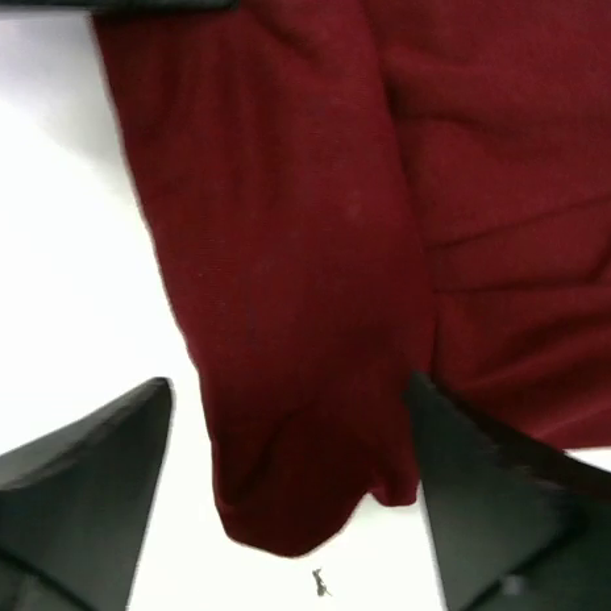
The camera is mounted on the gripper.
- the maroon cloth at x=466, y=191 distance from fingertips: 0.07 m
